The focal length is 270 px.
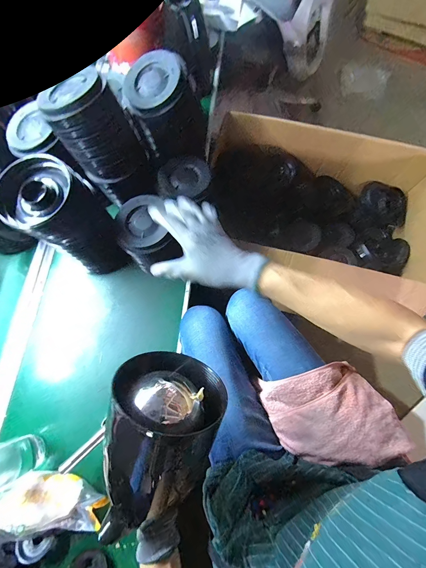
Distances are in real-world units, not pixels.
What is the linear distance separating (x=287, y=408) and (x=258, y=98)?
4.540 feet

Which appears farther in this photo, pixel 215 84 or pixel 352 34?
pixel 352 34

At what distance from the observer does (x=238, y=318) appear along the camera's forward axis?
0.512 meters

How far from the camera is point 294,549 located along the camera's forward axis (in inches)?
13.48

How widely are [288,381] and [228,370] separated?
0.108m

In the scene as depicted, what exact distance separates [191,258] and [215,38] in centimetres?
84.3

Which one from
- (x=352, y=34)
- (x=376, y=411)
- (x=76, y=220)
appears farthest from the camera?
(x=352, y=34)

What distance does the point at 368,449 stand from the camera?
0.426 m

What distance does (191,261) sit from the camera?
388 millimetres

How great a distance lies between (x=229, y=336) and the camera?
54.0cm

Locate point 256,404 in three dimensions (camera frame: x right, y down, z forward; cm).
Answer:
(8.5, 23.6, 52.0)

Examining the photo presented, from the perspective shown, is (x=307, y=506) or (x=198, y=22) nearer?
(x=307, y=506)

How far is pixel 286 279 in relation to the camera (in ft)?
1.162

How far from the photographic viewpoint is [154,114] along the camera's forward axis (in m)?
0.497

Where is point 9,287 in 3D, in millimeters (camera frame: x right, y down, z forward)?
(-508, 9, 666)

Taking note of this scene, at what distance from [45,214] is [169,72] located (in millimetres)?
329

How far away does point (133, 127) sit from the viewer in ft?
1.716

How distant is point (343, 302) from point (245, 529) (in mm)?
366

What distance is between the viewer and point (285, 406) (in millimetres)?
485

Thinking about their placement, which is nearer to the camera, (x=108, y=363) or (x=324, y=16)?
(x=108, y=363)

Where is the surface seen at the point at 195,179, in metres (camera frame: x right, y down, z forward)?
(-0.035, -0.215, 0.549)

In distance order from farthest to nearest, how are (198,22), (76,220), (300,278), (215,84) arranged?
(215,84)
(198,22)
(76,220)
(300,278)

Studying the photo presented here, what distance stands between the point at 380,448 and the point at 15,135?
2.801ft
